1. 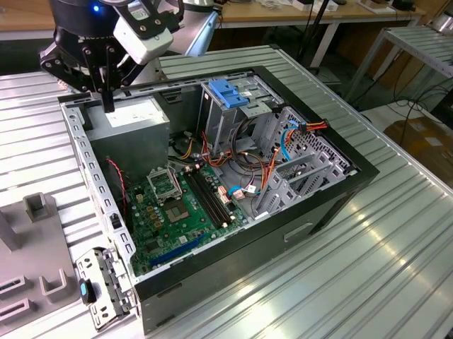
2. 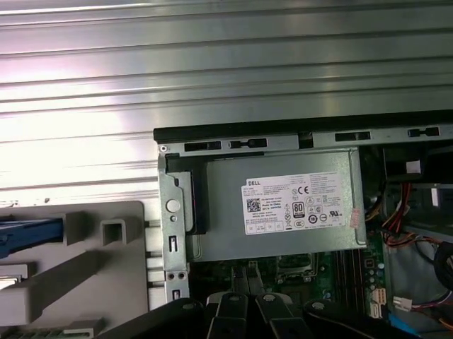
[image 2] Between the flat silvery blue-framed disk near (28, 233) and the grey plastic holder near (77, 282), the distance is 8.1 cm.
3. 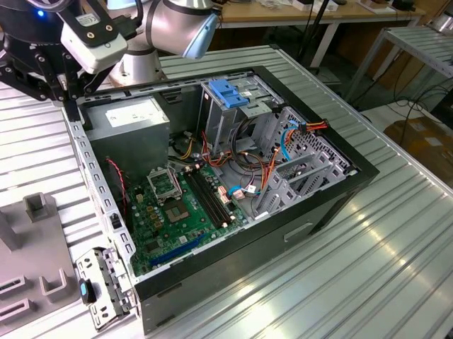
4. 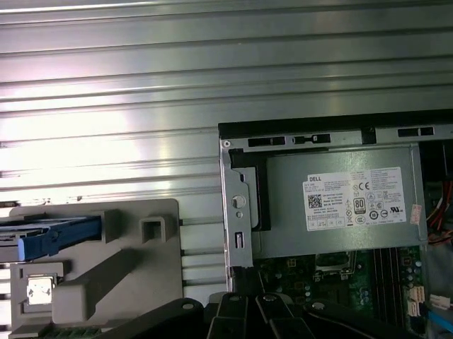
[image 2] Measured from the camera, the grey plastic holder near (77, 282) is 31.1 cm away.
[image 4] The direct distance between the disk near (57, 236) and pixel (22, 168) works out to 18.9 cm.
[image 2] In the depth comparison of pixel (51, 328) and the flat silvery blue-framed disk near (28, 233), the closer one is the flat silvery blue-framed disk near (28, 233).
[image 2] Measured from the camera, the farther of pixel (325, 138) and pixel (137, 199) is pixel (137, 199).
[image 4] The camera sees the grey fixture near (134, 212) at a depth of 36.1 cm.
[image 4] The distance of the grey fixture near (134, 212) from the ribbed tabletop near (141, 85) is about 16.8 cm.
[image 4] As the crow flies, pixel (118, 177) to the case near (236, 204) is 22.7 cm.
